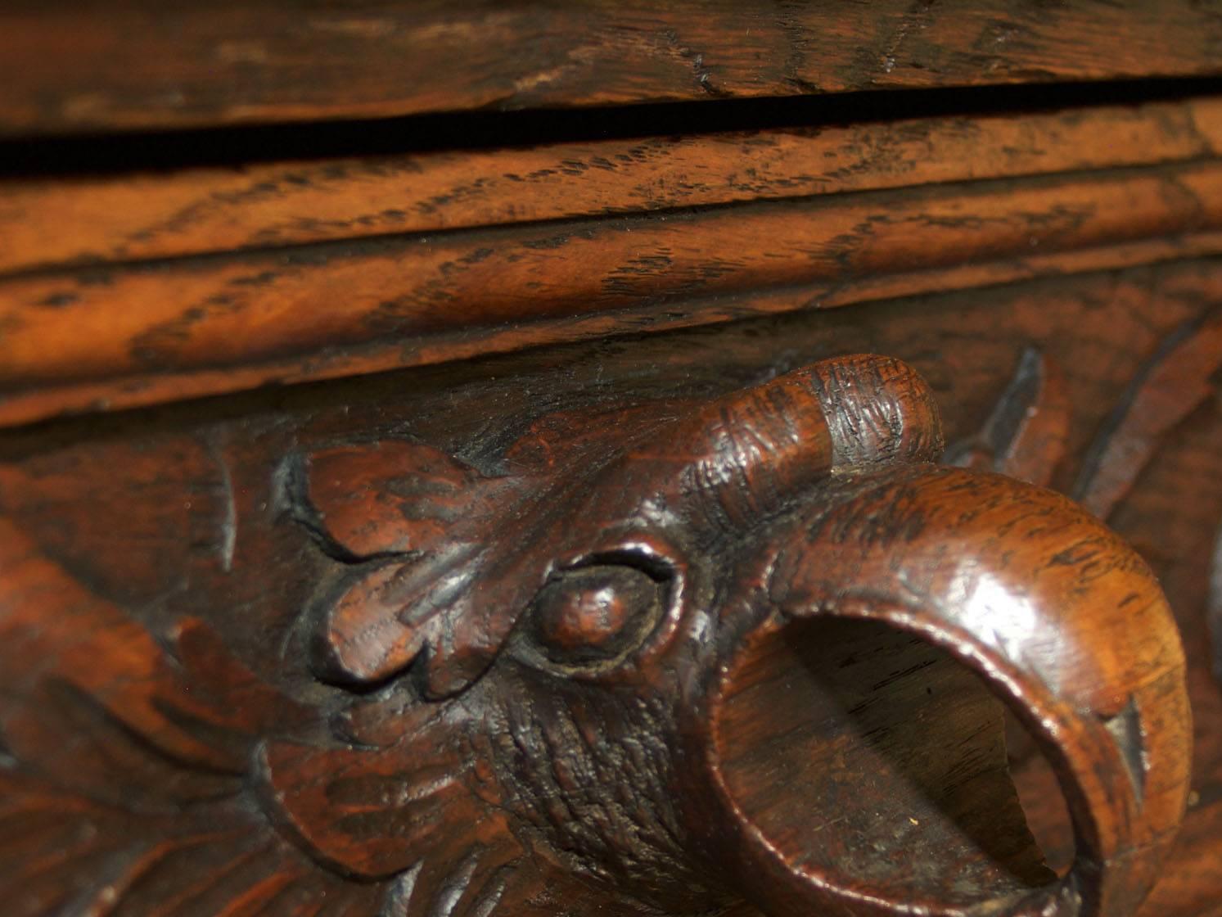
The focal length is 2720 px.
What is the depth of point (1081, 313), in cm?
39.1
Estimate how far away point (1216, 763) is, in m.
0.431
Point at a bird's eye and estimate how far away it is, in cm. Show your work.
Location: (597, 615)
Edges: (534, 635), (665, 590)
Apparent size = sqrt((665 - 534)^2 + (635 - 590)^2) = 139 px
Physical size: about 1.6 cm
Depth = focal length * physical size / apparent size = 2720 * 1.6 / 139 = 31.3 cm
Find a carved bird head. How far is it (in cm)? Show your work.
Location: (742, 664)
Edges: (331, 596), (1172, 738)
Apparent size = sqrt((1172 - 331)^2 + (738 - 596)^2) = 853 px
Physical size: about 9.8 cm
Depth = focal length * physical size / apparent size = 2720 * 9.8 / 853 = 31.2 cm
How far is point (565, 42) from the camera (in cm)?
29.8
